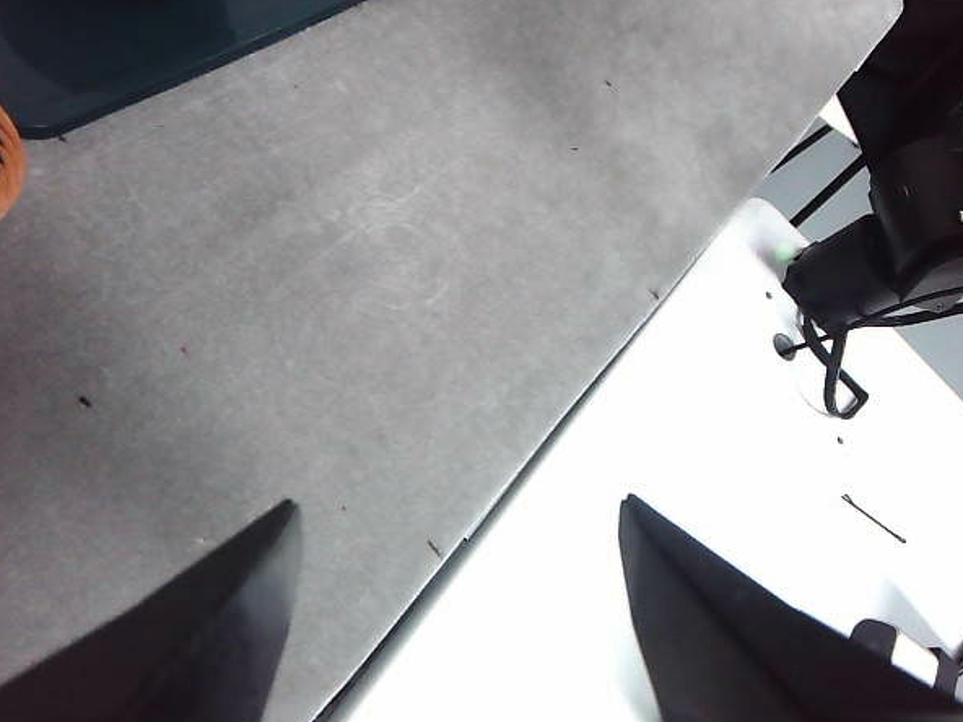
Estimate how much forward motion is left before the fingertips draw even with the dark green tray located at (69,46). (in inches) Number only.
Answer:
10.2
I'd like to know the vertical offset, gripper frame, from my fingers' line to the dark green tray. (in inches)
Answer:
up: 3.1
Camera view: the dark green tray left or right of the gripper?
Answer:
left
